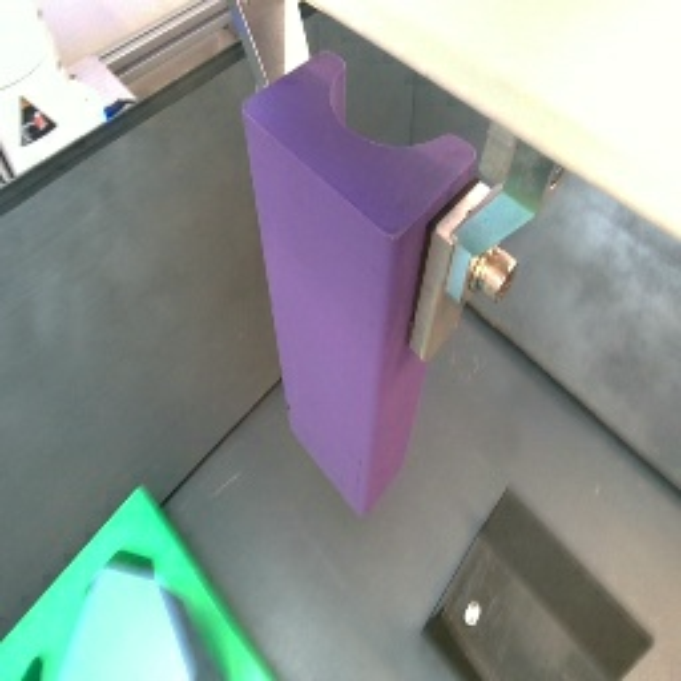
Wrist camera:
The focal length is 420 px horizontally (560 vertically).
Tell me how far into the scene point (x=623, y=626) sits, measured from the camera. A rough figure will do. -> 298 mm
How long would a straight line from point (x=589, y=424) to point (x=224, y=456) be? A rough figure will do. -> 350 mm
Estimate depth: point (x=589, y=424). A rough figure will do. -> 400 mm
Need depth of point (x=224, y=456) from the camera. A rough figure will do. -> 389 mm
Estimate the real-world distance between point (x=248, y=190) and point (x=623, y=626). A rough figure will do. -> 397 mm
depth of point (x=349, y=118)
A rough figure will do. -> 435 mm
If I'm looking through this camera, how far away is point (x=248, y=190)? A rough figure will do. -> 384 mm
